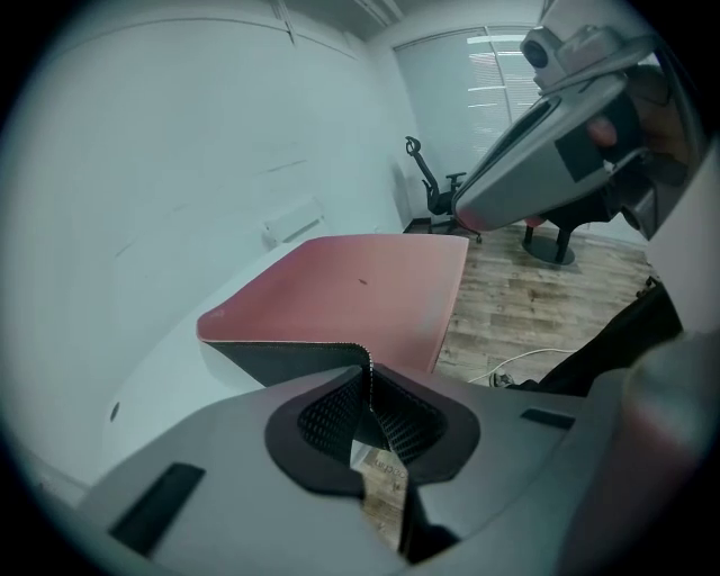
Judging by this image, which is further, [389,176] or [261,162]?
[389,176]

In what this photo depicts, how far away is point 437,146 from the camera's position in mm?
1524

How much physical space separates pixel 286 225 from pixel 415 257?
67.3 cm

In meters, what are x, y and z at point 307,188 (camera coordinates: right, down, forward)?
(-0.297, -0.531, 0.836)

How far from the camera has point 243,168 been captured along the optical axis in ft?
1.78

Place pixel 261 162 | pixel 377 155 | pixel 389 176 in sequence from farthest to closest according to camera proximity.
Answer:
pixel 389 176 > pixel 377 155 > pixel 261 162

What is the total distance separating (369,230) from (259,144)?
97.2 cm

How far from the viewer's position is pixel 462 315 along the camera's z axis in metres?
0.96

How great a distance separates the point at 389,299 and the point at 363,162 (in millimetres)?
1406

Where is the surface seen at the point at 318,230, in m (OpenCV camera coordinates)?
(-0.236, -0.303, 0.893)

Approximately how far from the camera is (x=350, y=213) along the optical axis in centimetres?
115.1

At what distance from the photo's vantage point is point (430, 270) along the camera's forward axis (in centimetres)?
22.7

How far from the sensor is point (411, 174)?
1.79 metres

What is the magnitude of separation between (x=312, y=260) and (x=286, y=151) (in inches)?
29.43

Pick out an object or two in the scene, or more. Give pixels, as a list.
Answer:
- dark underside (287, 360)

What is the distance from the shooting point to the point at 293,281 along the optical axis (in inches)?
12.26

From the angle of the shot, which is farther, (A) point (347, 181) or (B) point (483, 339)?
(A) point (347, 181)

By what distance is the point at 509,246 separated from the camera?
1.31 metres
